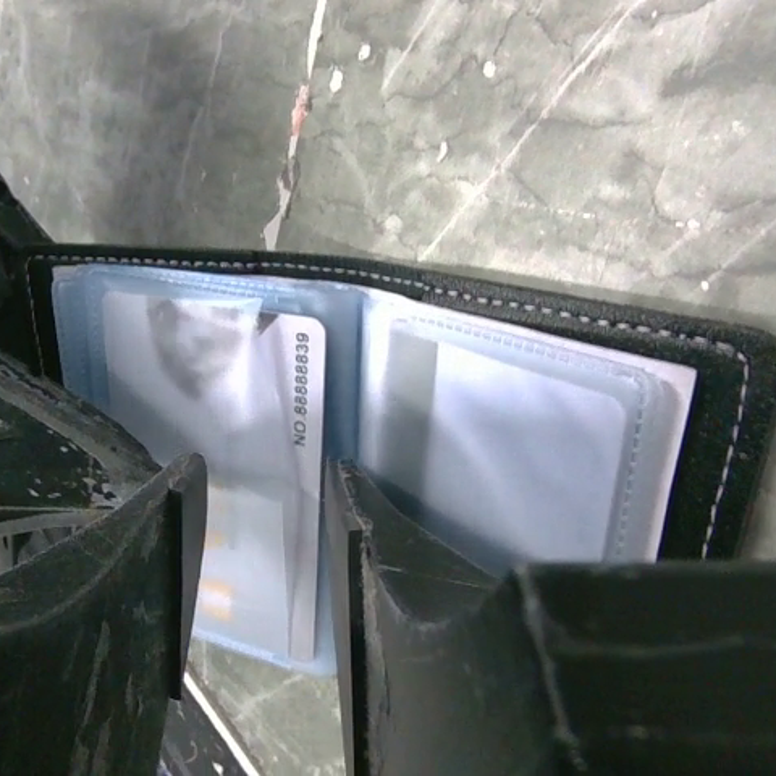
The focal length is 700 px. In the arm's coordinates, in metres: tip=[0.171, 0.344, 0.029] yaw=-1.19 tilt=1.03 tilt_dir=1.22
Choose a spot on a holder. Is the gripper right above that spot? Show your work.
Holder: pixel (500, 437)
Going straight down, the gripper lands at: (276, 469)
Offset right in the picture ≈ 0.048 m
Offset up in the picture ≈ 0.017 m
Picture right, in the arm's axes = (cos(yaw), sin(yaw)) = (cos(-1.19), sin(-1.19)) = (0.372, -0.928)
Picture up, in the arm's axes = (-sin(yaw), cos(yaw)) = (0.928, 0.372)
Move = offset right * picture right + offset up * picture up = 0.048 * (0.372, -0.928) + 0.017 * (0.928, 0.372) = (0.034, -0.038) m
New position = tip + move = (0.171, 0.344) + (0.034, -0.038) = (0.205, 0.306) m
Length of the move = sqrt(0.034^2 + (-0.038)^2) = 0.051 m
Lined up (within 0.02 m)? 0.051 >= 0.02, so no
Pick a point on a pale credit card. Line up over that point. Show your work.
Pale credit card: pixel (241, 404)
Going straight down, the gripper lands at: (276, 469)
Offset right in the picture ≈ -0.007 m
Offset up in the picture ≈ 0.014 m
Picture right, in the arm's axes = (cos(yaw), sin(yaw)) = (cos(-1.19), sin(-1.19)) = (0.372, -0.928)
Picture up, in the arm's axes = (-sin(yaw), cos(yaw)) = (0.928, 0.372)
Move = offset right * picture right + offset up * picture up = -0.007 * (0.372, -0.928) + 0.014 * (0.928, 0.372) = (0.010, 0.012) m
New position = tip + move = (0.171, 0.344) + (0.010, 0.012) = (0.181, 0.356) m
Length of the move = sqrt(0.010^2 + 0.012^2) = 0.016 m
Already lined up (within 0.02 m)? 0.016 < 0.02, so yes
